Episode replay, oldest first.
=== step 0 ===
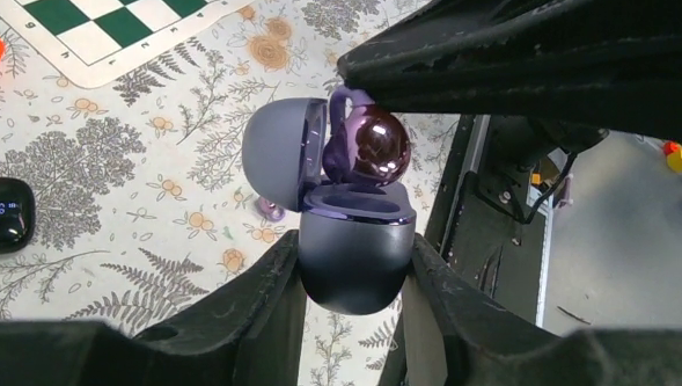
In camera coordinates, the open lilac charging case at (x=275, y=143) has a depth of 4.3 inches.
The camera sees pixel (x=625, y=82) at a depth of 3.6 inches.
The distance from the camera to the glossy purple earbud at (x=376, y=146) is 4.4 inches.
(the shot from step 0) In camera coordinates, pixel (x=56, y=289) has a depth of 13.5 inches.
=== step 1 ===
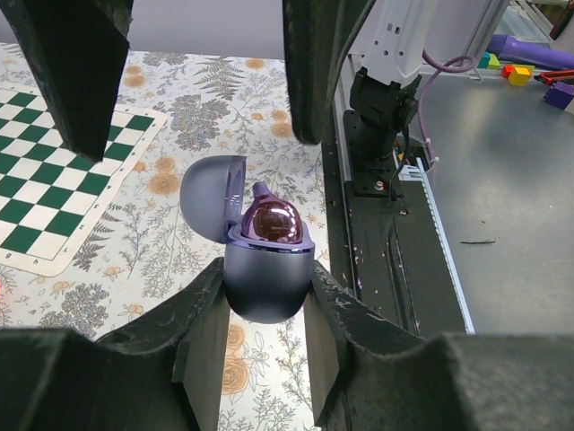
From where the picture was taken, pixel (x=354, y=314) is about 3.6 inches away.
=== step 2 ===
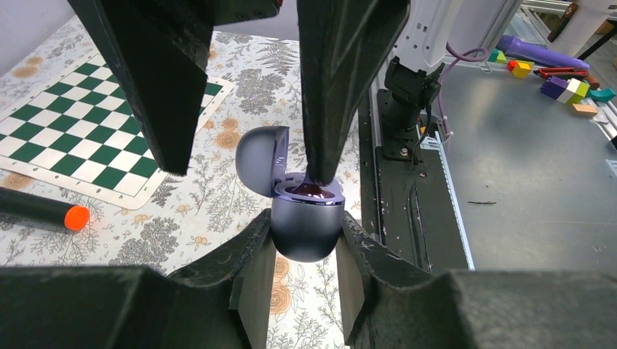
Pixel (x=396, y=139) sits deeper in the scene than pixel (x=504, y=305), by 21.6 inches.
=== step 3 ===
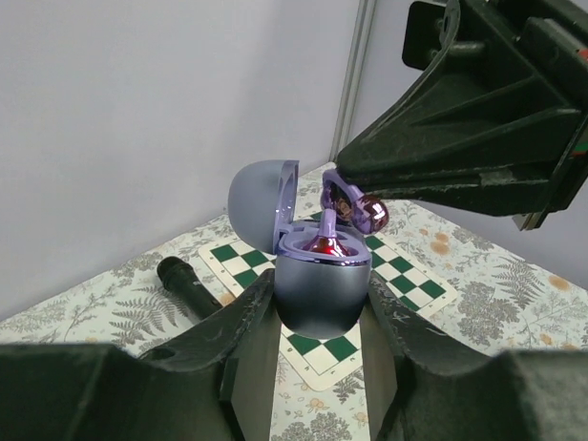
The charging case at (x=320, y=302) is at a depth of 4.3 inches.
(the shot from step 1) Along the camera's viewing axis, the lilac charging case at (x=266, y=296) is 4.3 inches out.
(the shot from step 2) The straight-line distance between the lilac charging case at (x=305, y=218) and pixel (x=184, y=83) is 3.3 inches.
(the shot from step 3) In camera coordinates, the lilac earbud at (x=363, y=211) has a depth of 5.4 inches.
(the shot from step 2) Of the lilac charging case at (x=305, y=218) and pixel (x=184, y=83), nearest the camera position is the lilac charging case at (x=305, y=218).
